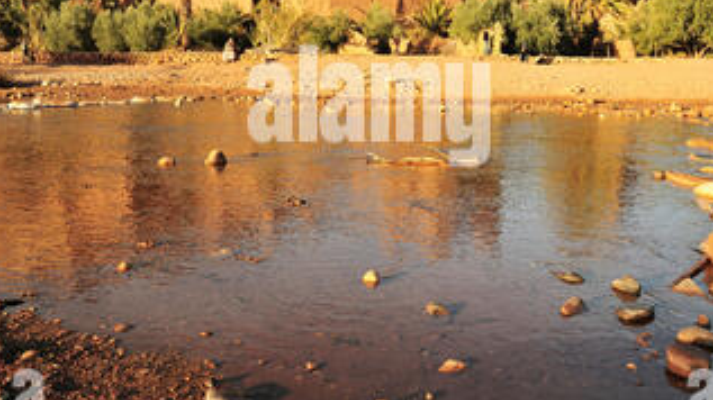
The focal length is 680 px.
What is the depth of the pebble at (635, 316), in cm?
438.7
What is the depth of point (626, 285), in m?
4.965
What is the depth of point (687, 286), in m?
5.012
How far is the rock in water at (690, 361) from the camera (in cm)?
367.9
